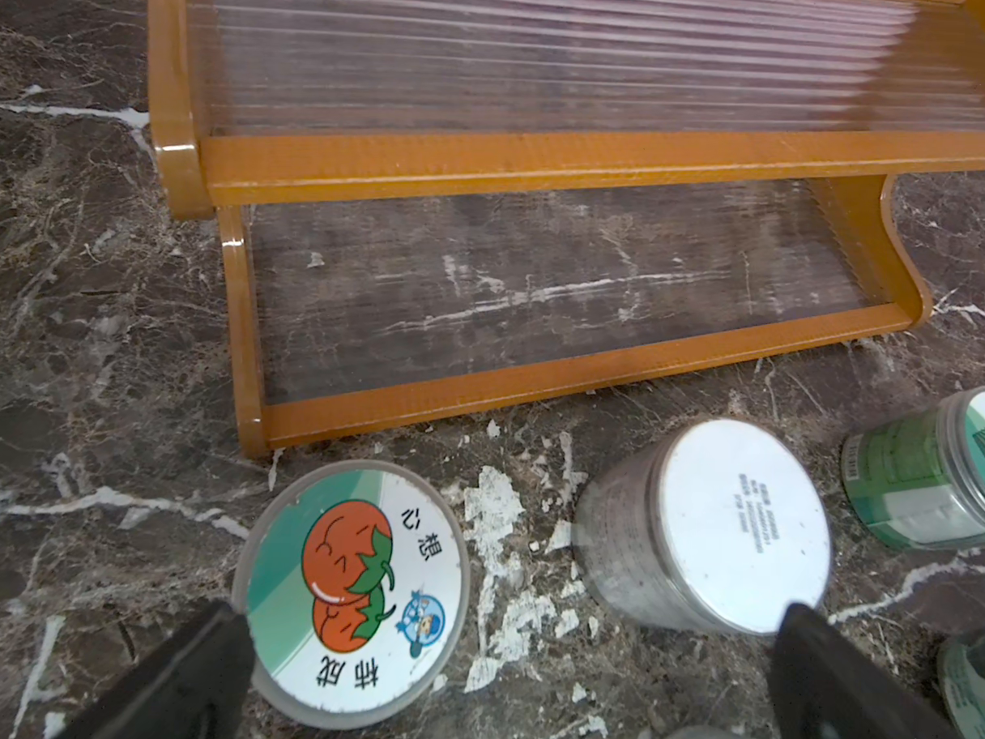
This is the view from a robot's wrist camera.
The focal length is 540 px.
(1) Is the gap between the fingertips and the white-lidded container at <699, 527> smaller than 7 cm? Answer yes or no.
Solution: no
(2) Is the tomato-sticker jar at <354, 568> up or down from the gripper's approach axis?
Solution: down
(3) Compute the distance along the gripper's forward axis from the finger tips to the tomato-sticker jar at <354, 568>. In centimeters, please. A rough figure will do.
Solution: 8 cm
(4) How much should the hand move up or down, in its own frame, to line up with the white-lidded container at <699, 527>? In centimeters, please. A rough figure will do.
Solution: down by 9 cm
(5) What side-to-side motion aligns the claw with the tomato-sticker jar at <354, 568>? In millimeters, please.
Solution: left by 55 mm
